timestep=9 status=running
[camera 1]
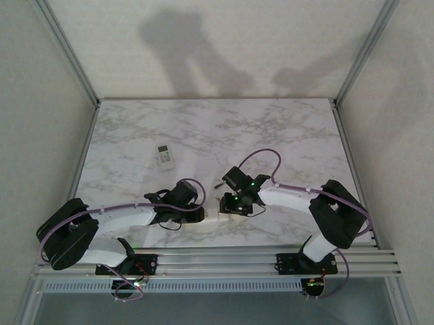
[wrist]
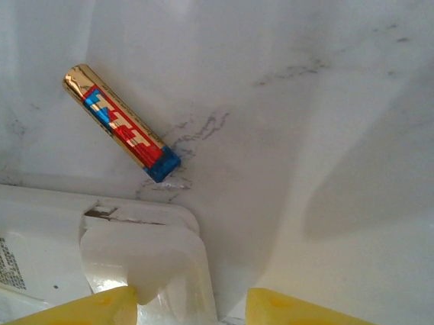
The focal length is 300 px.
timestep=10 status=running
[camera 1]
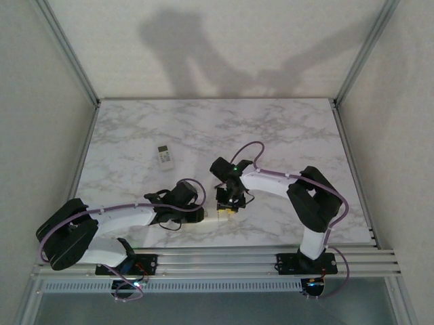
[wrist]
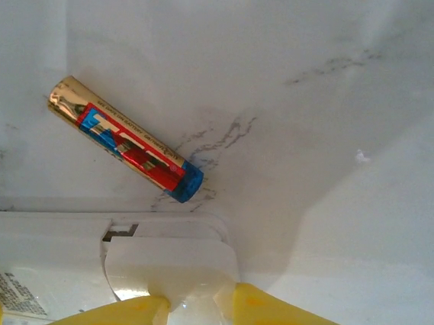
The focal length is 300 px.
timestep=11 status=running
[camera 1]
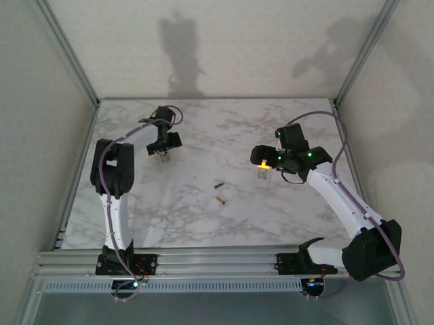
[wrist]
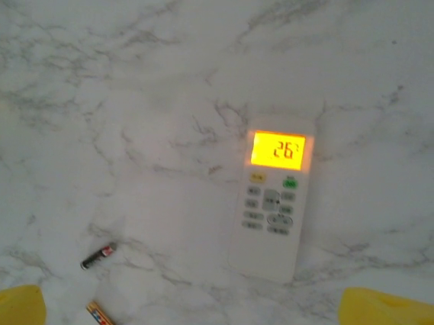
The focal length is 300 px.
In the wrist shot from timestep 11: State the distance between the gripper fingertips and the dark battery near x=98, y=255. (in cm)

22.8

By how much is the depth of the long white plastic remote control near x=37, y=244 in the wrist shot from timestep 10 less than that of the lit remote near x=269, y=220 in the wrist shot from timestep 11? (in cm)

15.6

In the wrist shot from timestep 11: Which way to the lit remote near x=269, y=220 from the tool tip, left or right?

right

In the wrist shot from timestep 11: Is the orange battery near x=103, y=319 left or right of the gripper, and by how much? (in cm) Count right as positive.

-8.7

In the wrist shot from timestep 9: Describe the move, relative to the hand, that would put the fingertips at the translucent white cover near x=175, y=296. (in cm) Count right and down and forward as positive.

[-0.5, -0.3, -0.1]

